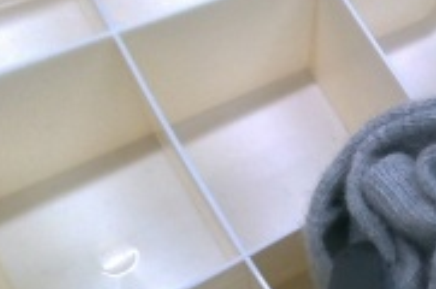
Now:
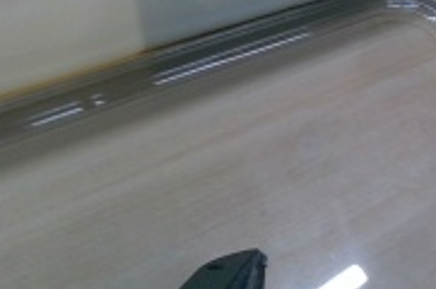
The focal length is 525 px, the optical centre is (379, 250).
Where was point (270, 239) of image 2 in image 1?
out of view
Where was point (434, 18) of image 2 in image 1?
out of view
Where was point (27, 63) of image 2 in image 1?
out of view
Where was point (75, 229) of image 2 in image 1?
out of view
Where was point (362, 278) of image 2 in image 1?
out of view
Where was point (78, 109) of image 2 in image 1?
out of view
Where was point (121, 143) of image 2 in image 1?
out of view
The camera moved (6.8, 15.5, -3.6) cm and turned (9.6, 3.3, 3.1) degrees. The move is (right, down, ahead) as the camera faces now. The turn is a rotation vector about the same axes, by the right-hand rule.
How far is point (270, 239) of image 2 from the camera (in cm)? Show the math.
Same point in image 1: out of view, so can't triangulate
Depth by eye: about 15.7 cm
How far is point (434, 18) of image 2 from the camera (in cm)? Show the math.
Same point in image 1: out of view, so can't triangulate
Depth by eye: about 21.7 cm
